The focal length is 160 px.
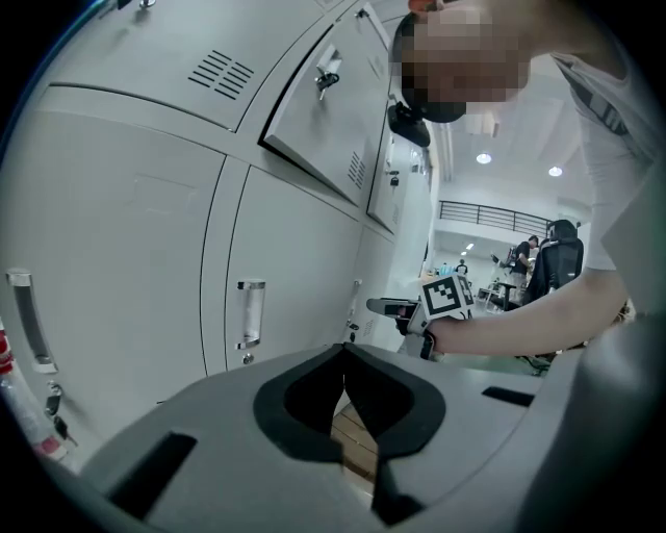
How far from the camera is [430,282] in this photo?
0.781ft

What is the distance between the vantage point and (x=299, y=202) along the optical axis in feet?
0.76

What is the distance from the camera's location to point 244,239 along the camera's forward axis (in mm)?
180

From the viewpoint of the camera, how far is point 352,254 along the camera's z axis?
14.95 inches

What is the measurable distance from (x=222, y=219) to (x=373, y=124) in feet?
1.38

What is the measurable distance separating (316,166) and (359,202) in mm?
162

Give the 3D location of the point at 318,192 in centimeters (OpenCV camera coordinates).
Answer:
(-3.0, -12.9, 25.5)

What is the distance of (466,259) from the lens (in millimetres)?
4893

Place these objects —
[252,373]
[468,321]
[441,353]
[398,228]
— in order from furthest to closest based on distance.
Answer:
[398,228]
[441,353]
[468,321]
[252,373]

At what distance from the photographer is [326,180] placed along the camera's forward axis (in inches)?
9.82

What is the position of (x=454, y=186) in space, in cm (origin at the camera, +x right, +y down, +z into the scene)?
(443.6, -301.8, 475.0)

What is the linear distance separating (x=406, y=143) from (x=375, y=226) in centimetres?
45.1

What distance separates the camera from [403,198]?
0.60m

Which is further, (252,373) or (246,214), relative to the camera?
(246,214)

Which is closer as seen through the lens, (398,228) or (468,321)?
(468,321)

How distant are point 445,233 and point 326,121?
6581 millimetres

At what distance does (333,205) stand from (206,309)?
266 mm

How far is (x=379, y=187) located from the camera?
0.39 m

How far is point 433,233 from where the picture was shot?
528.1cm

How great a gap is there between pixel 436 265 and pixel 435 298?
251.72 inches

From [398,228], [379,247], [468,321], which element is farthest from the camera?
[398,228]

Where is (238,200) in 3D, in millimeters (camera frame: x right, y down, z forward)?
(-117, -79, 162)

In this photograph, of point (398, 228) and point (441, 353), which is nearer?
point (441, 353)
